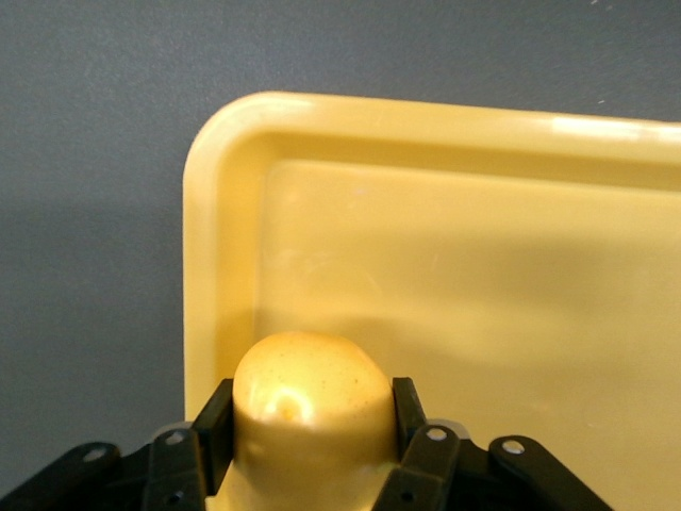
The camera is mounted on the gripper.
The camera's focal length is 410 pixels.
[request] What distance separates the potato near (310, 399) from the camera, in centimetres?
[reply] 13.5
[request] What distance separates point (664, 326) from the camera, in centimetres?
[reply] 18.6
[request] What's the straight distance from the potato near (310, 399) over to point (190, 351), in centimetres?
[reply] 6.9
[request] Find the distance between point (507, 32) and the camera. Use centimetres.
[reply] 16.9
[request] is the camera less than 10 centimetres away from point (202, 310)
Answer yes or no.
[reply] no
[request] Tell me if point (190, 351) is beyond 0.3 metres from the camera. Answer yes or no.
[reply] no
